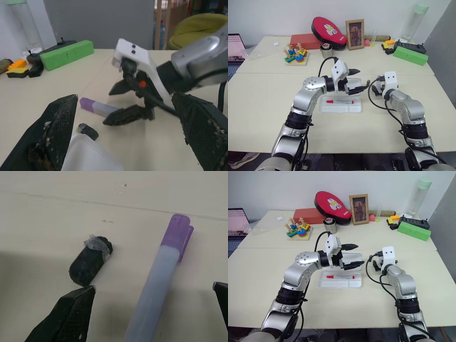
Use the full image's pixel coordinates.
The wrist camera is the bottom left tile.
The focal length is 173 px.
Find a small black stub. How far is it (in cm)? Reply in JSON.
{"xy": [90, 260], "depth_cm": 12.8}
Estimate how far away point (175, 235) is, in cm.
13.4
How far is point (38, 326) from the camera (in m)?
0.062
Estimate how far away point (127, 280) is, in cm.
13.6
